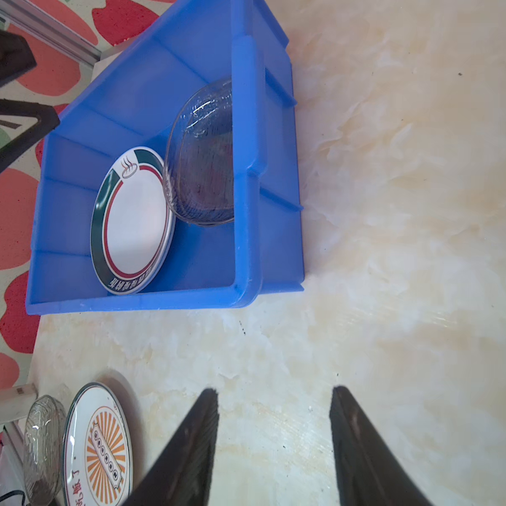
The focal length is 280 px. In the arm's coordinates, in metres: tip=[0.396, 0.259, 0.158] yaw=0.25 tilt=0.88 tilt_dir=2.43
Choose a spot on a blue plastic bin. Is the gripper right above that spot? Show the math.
Blue plastic bin: at (213, 39)
Where the gripper would land: (379, 350)
Gap right in the picture ≈ -0.110 m
Gap up in the picture ≈ 0.261 m
Picture right, in the arm's axes = (cos(yaw), sin(yaw)) = (cos(0.25), sin(0.25)) = (0.969, 0.247)
Picture up, in the arm's axes = (-sin(yaw), cos(yaw)) = (-0.247, 0.969)
Move = gap right × picture right + gap up × picture up = -0.110 × (0.969, 0.247) + 0.261 × (-0.247, 0.969) = (-0.171, 0.226) m
New position = tip + move = (0.396, 0.259) + (-0.171, 0.226) = (0.225, 0.485) m
Length of the move = √((-0.171)² + 0.226²) = 0.283 m
Lined up (within 0.02 m)? 0.283 ≥ 0.02, so no
